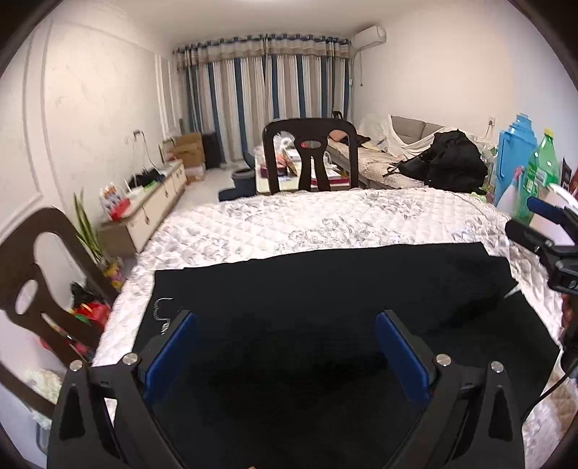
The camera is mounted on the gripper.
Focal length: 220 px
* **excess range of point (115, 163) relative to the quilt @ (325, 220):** 40 inches
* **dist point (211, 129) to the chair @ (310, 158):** 133 inches
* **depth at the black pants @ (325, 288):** 10 inches
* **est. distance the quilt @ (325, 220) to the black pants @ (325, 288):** 8 inches
